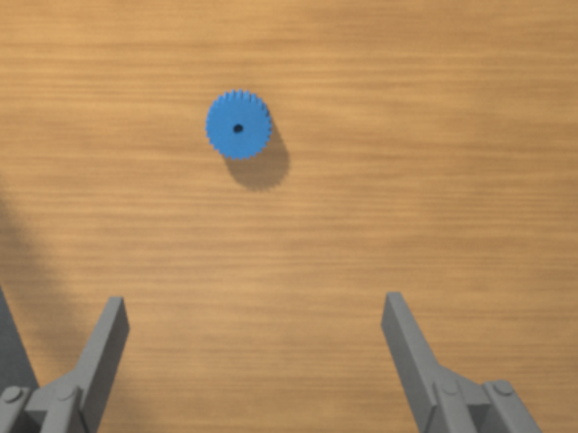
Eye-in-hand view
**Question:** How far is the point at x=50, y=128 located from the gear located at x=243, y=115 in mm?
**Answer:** Approximately 163 mm.

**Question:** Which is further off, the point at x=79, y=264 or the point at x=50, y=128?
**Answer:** The point at x=79, y=264.

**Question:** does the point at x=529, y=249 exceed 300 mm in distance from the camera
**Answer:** Yes.

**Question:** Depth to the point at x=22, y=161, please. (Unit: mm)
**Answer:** Approximately 360 mm.

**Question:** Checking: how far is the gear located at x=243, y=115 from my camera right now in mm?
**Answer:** Approximately 335 mm.

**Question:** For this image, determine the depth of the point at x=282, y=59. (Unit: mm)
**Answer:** Approximately 336 mm.

